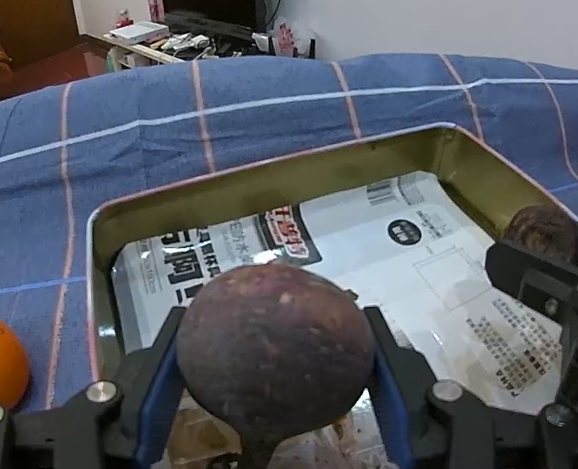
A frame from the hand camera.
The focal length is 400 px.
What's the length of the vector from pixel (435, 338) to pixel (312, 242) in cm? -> 7.8 centimeters.
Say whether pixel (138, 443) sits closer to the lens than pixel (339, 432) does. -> Yes.
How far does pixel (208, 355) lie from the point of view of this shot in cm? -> 8.3 centimeters.
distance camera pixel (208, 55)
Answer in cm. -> 135.2 centimeters.
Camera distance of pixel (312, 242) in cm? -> 20.2 centimeters.
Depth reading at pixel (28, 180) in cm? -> 20.4 centimeters.
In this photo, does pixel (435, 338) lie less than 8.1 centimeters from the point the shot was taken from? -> No.
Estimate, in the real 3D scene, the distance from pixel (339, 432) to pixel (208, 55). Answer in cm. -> 146.5 centimeters.
